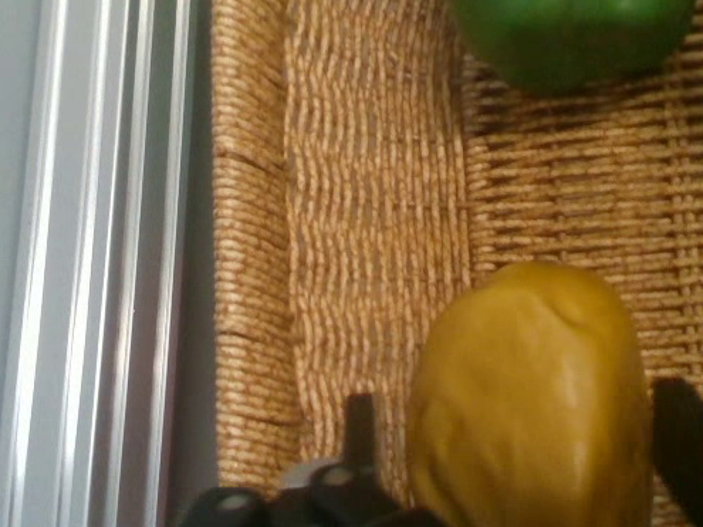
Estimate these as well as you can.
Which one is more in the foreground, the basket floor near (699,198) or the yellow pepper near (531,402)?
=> The yellow pepper is closest.
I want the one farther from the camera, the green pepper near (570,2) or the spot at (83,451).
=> the spot at (83,451)
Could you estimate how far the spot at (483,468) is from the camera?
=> That's 18.8 centimetres.
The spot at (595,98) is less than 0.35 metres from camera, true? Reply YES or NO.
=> YES
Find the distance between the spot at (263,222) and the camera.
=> I'd estimate 22.5 centimetres.
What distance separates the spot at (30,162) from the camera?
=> Around 45.7 centimetres.
